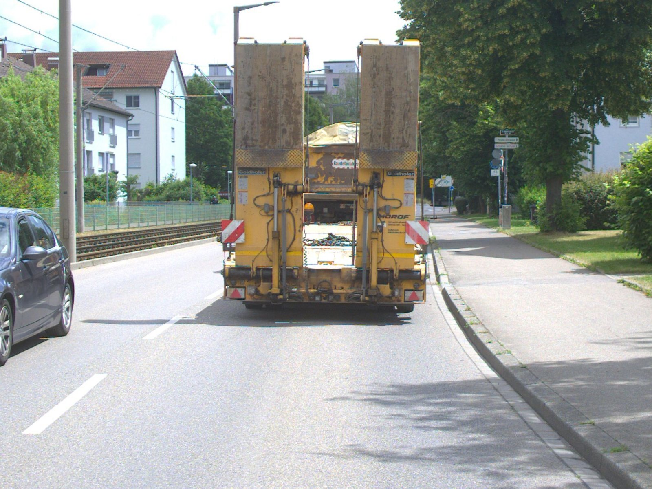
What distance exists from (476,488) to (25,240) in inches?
320

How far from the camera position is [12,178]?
184 ft

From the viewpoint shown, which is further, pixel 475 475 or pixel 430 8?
pixel 430 8

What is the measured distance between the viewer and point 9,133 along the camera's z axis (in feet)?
225

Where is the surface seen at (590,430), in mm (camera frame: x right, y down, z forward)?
(1671, 1171, 8839)

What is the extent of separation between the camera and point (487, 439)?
9.04 meters

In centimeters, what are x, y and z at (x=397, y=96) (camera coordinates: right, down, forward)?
(85, -175, 1665)

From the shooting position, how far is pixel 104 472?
25.3 feet

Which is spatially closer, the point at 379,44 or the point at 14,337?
the point at 14,337

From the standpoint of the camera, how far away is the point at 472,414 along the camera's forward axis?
10.2 metres

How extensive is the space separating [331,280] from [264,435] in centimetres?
797

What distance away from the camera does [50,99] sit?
69321mm

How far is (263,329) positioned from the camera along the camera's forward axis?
53.7ft

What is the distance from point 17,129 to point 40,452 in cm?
6229

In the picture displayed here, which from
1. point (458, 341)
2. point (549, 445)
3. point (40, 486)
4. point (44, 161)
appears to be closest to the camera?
point (40, 486)

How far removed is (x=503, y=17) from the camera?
43.4 metres

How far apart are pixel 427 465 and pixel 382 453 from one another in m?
0.53

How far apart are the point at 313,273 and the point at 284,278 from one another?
44cm

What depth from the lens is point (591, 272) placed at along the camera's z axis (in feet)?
82.4

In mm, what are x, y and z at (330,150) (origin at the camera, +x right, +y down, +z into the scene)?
(96, -1857, 27848)

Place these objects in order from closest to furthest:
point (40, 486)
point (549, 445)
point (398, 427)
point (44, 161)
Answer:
point (40, 486) → point (549, 445) → point (398, 427) → point (44, 161)

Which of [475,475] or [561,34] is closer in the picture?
[475,475]

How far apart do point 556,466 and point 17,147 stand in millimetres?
62505
